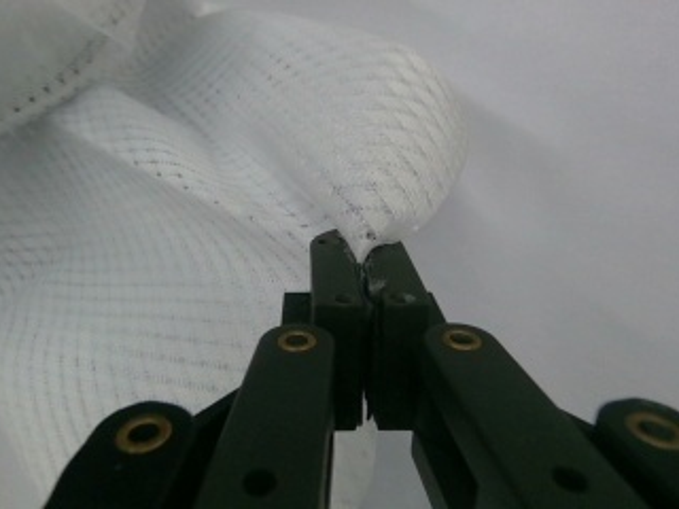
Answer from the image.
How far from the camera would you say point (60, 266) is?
around 17.4 centimeters
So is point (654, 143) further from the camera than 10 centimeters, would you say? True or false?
true
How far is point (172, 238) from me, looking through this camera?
around 16.0 centimeters
